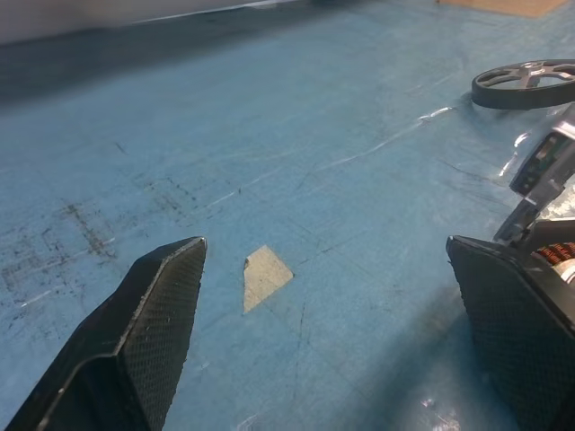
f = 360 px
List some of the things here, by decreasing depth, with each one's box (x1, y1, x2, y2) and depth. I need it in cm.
- black wheel: [472, 59, 575, 110]; 29.5 cm
- beige tape piece: [243, 245, 294, 312]; 16.2 cm

